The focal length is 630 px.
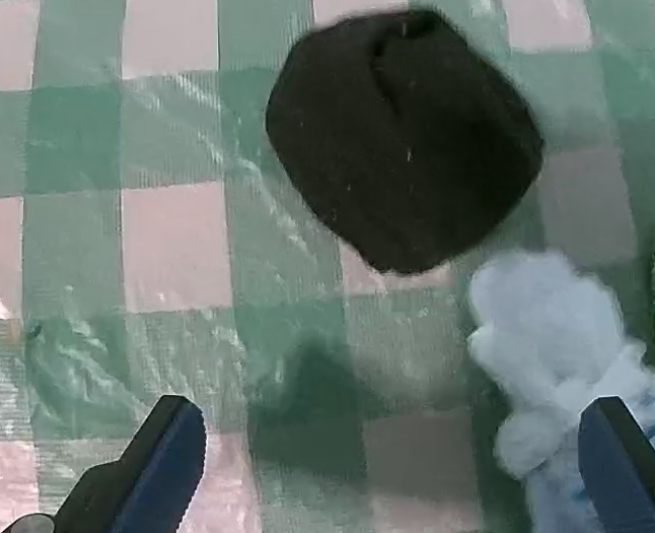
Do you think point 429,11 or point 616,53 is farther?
point 616,53

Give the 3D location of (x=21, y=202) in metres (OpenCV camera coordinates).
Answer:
(-0.090, -0.018, 0.167)

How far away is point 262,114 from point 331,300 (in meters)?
0.06

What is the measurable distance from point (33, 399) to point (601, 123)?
0.614ft

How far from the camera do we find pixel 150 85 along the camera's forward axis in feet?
0.58

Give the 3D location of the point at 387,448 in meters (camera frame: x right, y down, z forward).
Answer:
(0.016, 0.049, 0.162)

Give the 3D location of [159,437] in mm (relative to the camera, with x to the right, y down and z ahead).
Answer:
(-28, 28, 99)

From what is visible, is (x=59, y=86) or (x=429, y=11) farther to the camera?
(x=59, y=86)

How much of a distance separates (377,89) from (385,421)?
0.285 feet

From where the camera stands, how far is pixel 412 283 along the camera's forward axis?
0.561 feet

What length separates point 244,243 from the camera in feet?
0.56

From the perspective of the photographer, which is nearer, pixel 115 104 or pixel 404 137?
pixel 404 137

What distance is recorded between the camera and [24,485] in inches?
6.01

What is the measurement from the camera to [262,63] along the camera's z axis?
0.18 m

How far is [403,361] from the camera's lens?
0.17 metres

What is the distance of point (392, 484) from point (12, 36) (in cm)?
17.9

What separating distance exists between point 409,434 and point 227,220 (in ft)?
0.25

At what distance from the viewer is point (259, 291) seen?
0.17m

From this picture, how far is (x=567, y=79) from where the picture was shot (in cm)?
17.9

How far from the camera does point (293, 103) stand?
151 millimetres

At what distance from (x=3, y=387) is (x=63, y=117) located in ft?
0.26
